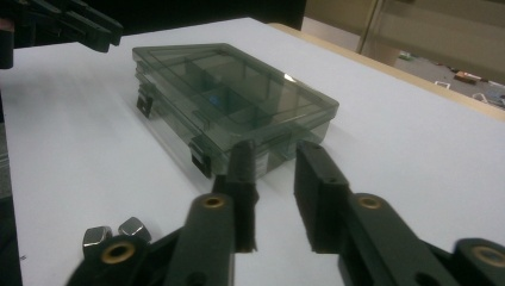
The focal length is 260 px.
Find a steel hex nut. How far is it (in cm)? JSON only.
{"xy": [132, 228], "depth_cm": 16.7}
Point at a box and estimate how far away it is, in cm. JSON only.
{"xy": [223, 98], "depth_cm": 28.3}
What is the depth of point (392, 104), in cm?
35.7
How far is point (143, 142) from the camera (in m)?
0.27
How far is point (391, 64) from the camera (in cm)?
198.2
